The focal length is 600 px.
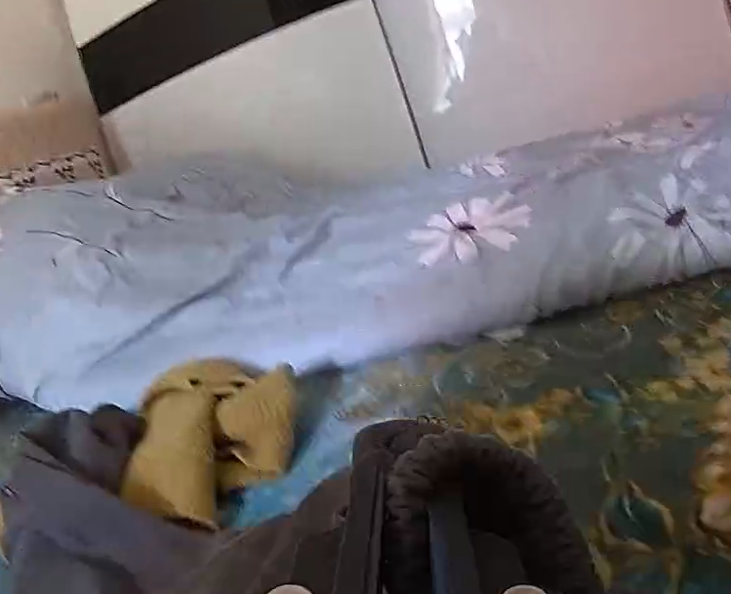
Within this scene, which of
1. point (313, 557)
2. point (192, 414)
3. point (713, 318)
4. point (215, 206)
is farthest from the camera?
point (215, 206)

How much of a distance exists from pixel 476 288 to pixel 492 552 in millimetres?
533

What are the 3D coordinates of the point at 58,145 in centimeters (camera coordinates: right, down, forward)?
(-93.6, -46.7, 161.2)

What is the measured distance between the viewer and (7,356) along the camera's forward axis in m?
0.887

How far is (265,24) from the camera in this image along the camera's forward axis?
1726 mm

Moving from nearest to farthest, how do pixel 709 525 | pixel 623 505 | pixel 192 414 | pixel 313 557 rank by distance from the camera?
1. pixel 313 557
2. pixel 709 525
3. pixel 623 505
4. pixel 192 414

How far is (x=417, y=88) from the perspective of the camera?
171.3 centimetres

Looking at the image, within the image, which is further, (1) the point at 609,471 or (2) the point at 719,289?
(2) the point at 719,289

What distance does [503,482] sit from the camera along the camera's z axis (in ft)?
0.372

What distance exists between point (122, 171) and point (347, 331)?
1.694 meters

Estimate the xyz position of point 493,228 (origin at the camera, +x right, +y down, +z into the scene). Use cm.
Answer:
(15.6, -8.5, 72.1)

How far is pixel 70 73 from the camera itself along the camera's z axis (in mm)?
1880

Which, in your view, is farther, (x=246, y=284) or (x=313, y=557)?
(x=246, y=284)

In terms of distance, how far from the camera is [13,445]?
0.811 metres

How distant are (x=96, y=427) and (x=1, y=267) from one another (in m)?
0.606

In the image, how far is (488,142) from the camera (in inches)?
68.18

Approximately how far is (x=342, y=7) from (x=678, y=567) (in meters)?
1.745

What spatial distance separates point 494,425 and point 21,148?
5.172 feet

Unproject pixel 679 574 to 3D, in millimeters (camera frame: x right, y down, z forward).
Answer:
(160, 141, 252)

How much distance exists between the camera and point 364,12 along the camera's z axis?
5.418ft

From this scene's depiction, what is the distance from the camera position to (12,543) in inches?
15.62

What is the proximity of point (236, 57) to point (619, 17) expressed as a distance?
117.5cm

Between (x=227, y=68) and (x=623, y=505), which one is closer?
(x=623, y=505)
